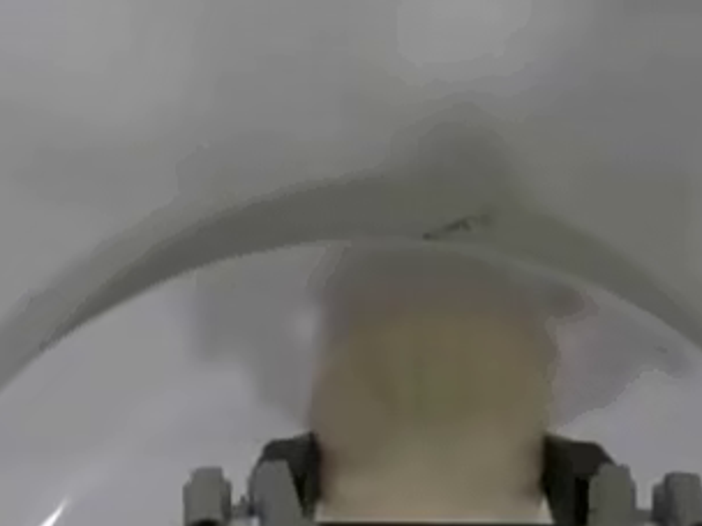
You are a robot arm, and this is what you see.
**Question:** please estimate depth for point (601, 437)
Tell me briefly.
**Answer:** Around 9.4 inches.

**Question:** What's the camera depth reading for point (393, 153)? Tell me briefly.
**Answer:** I'd say 9.8 inches.

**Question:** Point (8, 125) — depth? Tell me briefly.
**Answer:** Depth: 10.1 inches.

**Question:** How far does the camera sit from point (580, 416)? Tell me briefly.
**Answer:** I'd say 9.5 inches.

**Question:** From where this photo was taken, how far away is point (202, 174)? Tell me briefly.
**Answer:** It's roughly 9.9 inches from the lens.

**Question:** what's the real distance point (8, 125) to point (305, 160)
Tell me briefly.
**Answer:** Looks like 3.9 inches.

